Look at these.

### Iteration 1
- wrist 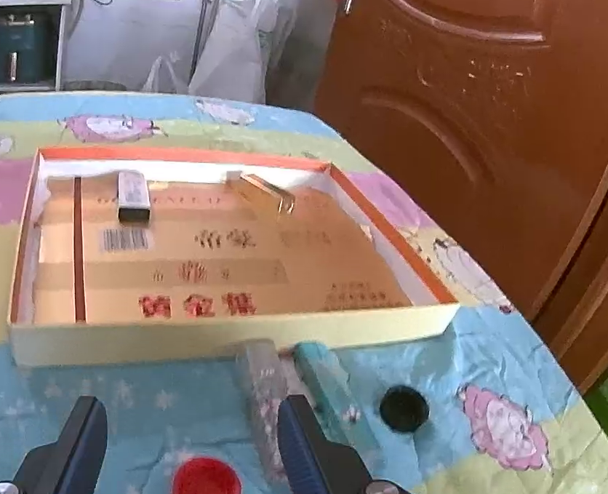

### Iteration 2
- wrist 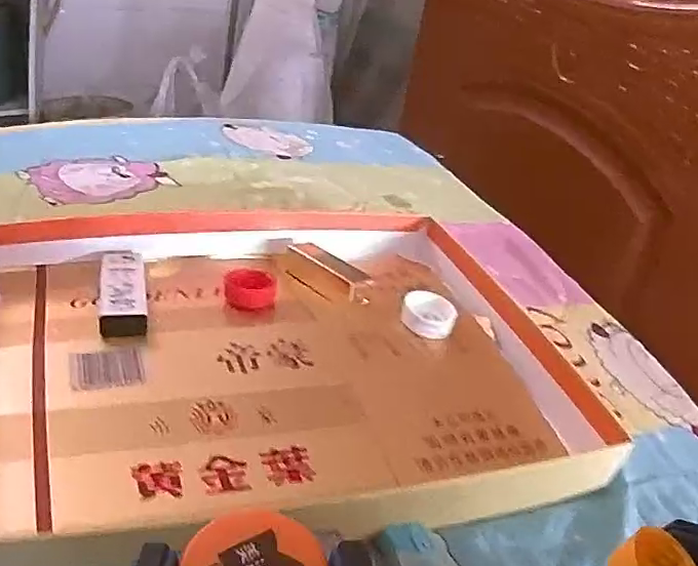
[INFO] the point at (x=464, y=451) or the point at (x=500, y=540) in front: point at (x=500, y=540)
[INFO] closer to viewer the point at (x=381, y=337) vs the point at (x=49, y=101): point at (x=381, y=337)
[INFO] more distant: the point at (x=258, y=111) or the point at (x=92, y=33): point at (x=92, y=33)
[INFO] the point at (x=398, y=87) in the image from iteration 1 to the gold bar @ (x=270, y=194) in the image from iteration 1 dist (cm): 67.3
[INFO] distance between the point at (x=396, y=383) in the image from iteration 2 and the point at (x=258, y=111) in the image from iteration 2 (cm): 135.8
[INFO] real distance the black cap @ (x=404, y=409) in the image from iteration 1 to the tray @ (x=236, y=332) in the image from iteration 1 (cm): 11.2
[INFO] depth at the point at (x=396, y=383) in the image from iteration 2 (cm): 31.8
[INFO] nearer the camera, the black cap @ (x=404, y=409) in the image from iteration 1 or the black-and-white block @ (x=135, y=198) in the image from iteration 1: black cap
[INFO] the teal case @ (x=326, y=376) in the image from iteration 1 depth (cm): 25.4
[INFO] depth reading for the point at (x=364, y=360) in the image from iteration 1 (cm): 28.7
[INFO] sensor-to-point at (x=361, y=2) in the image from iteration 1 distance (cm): 102.2
